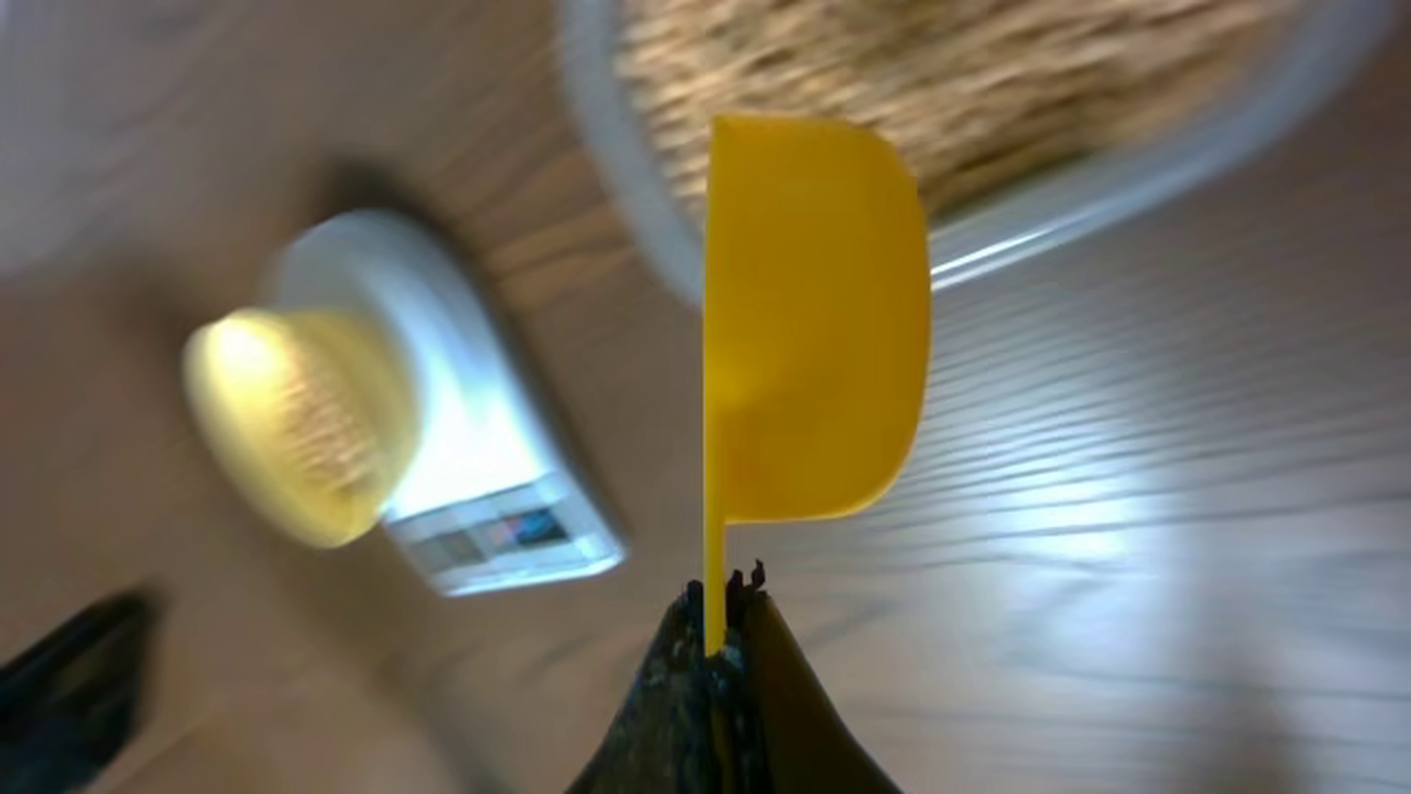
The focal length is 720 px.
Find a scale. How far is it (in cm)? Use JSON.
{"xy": [492, 514], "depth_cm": 39.7}
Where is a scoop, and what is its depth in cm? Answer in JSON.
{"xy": [816, 221], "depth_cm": 9.2}
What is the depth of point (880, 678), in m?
0.331
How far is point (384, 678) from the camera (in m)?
0.615
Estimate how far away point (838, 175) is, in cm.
9.5
